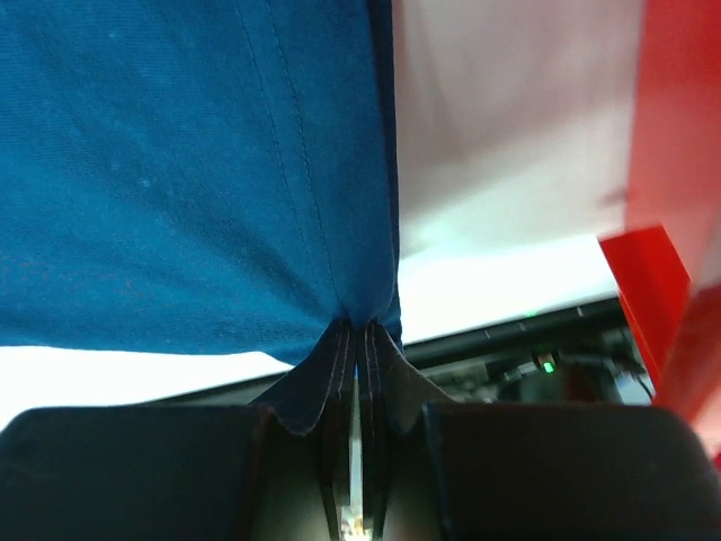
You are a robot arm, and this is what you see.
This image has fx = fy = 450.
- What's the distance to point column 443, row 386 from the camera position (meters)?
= 0.248
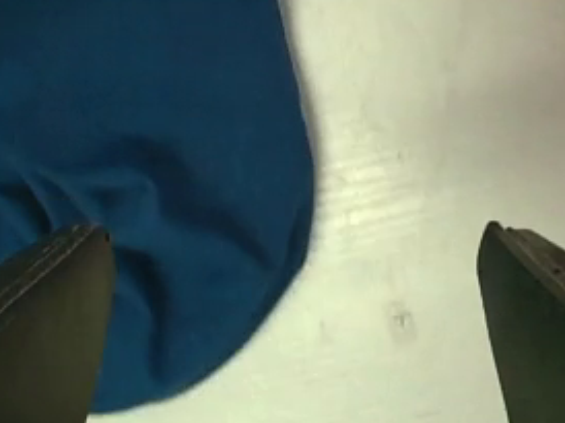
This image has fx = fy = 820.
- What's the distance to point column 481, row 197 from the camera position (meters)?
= 0.299
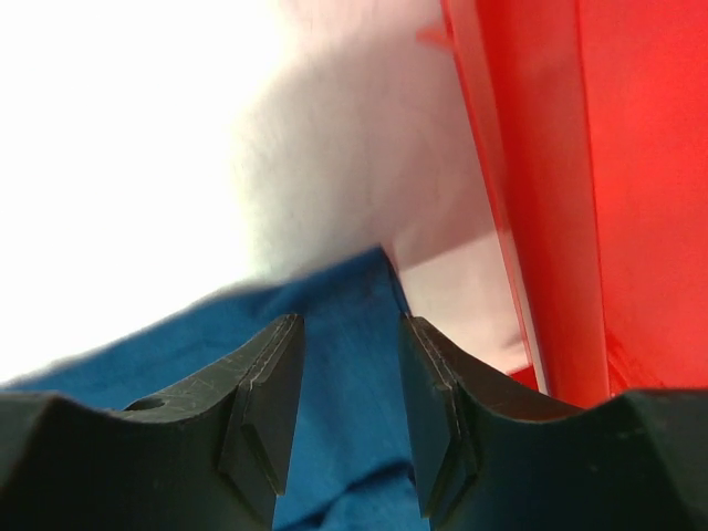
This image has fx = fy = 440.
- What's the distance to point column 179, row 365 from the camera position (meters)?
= 0.177
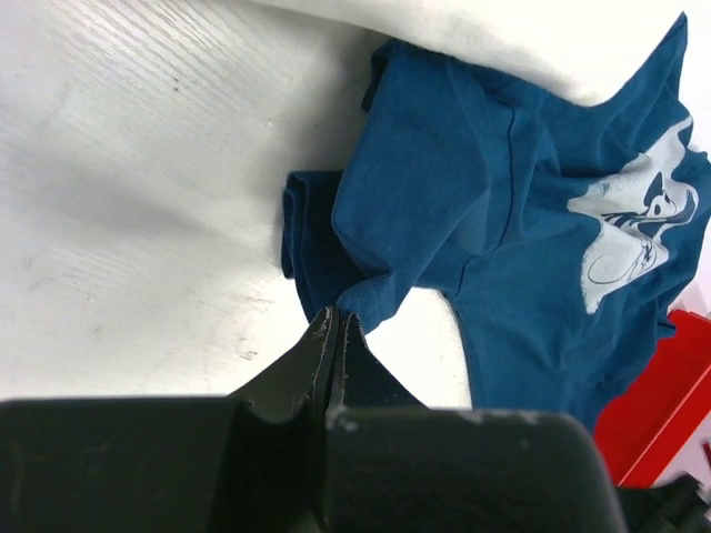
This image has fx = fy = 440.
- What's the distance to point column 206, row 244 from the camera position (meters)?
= 0.189
